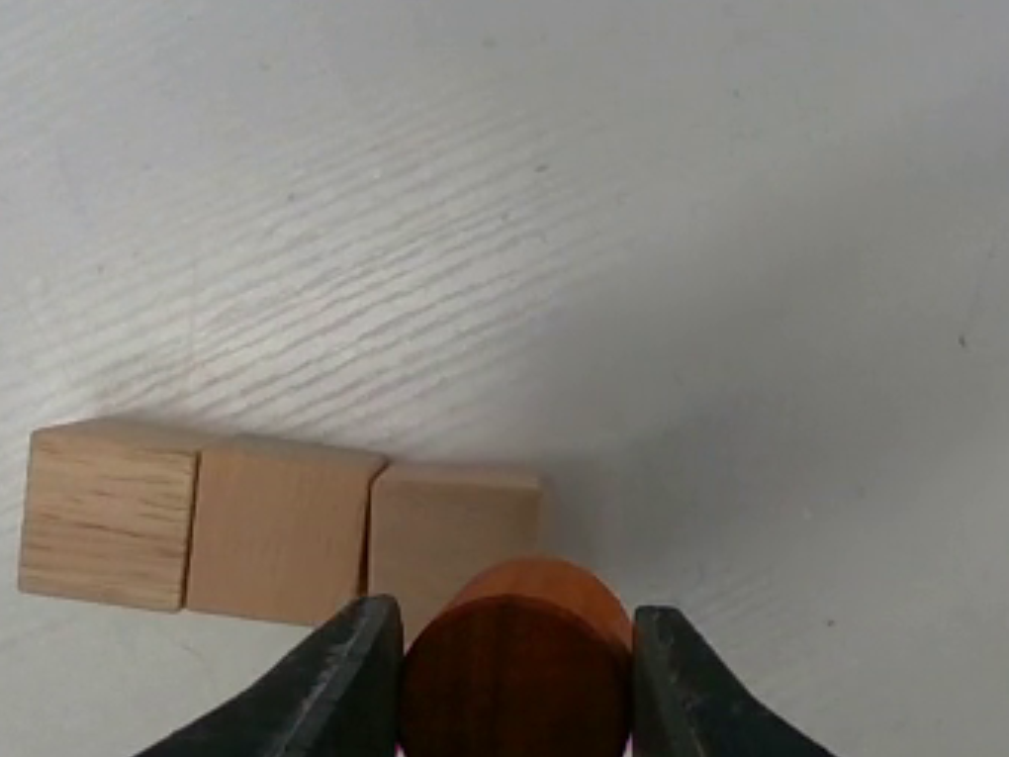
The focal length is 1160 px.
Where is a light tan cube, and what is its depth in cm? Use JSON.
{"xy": [443, 520], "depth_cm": 20.4}
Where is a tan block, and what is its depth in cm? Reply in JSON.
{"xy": [280, 535], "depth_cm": 20.5}
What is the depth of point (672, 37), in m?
0.223
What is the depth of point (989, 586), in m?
0.240
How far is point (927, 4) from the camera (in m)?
0.223
